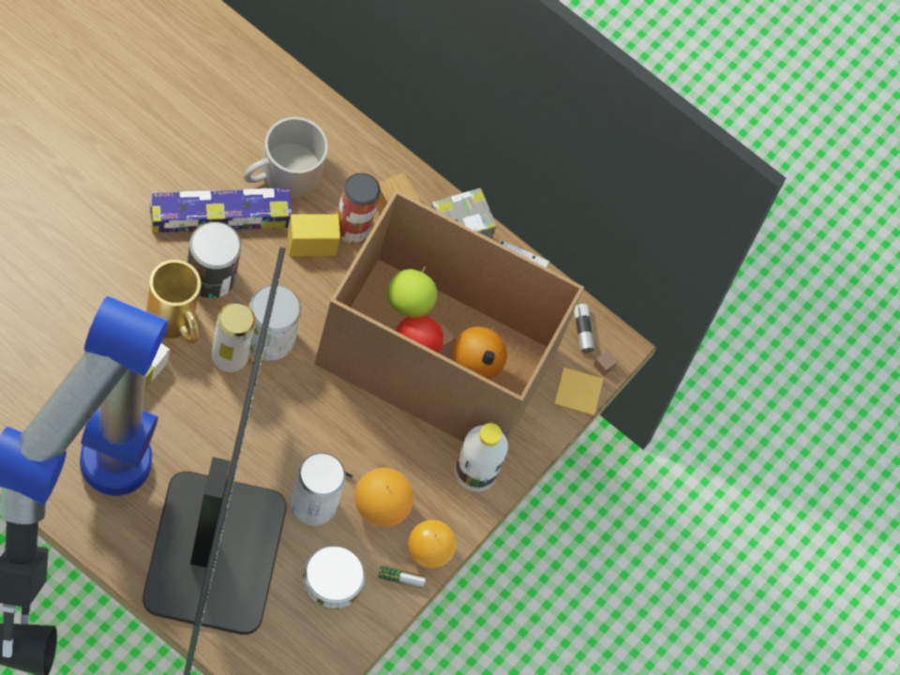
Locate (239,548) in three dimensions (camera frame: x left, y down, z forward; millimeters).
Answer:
(295, 297, 4588)

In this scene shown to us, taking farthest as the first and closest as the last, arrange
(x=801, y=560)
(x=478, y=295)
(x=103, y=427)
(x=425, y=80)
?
(x=801, y=560), (x=425, y=80), (x=478, y=295), (x=103, y=427)

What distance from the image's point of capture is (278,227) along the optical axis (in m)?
4.81

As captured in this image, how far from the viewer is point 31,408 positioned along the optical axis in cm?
464.2

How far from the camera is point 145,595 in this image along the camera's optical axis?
454.1 cm

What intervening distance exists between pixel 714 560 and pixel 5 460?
5.415ft

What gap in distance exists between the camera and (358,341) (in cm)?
459.9

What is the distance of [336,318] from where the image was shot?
4.57m

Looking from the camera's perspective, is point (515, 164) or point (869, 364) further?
point (869, 364)

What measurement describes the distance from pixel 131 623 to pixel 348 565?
83.1cm

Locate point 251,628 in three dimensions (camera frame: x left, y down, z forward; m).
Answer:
(0.276, 0.405, 4.543)

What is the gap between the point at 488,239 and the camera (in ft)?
15.11

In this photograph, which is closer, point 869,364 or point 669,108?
point 669,108

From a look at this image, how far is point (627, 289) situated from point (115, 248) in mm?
875

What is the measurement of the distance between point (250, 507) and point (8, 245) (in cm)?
53.3

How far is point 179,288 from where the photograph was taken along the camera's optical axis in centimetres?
471.6

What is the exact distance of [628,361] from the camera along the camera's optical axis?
4.80m
